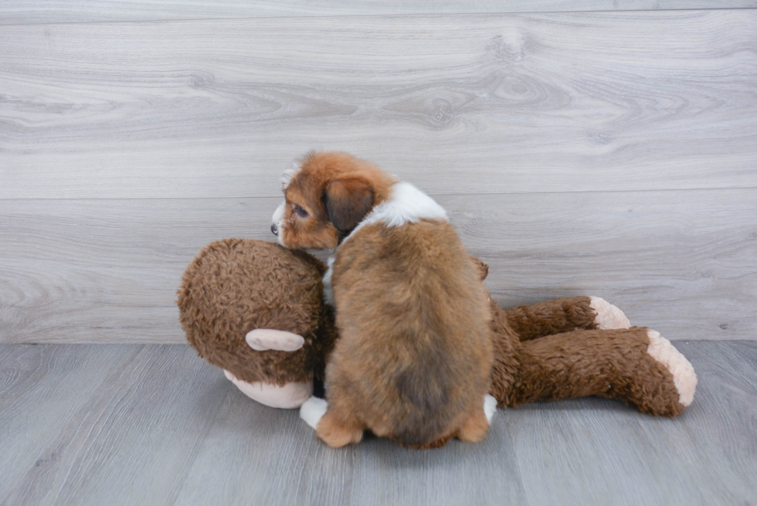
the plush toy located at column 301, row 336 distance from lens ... 57.5 cm
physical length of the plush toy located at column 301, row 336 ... 48.0 cm
